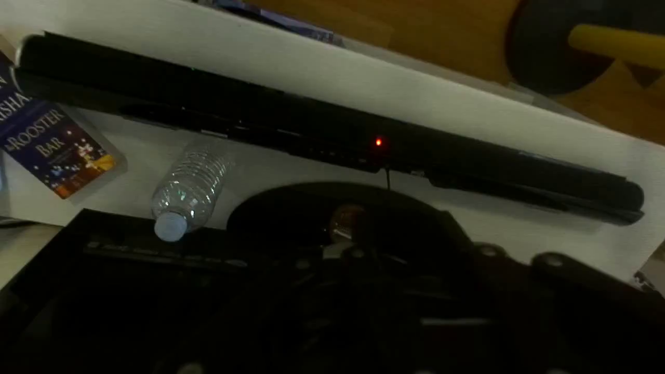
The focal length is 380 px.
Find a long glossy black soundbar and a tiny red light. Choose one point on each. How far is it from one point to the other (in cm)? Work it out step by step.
Long glossy black soundbar: at (290, 120), depth ≈ 45.4 cm
Tiny red light: at (378, 142), depth ≈ 47.4 cm
Offset in the image plane ≈ 11.0 cm
Depth offset = 47.4 - 45.4 = 2.0 cm
Total distance = √(offset in the image plane² + depth offset²) = √(11.0² + 2.0²) = 11.2 cm
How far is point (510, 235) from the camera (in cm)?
65.7
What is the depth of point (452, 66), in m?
1.09
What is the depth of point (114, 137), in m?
0.53
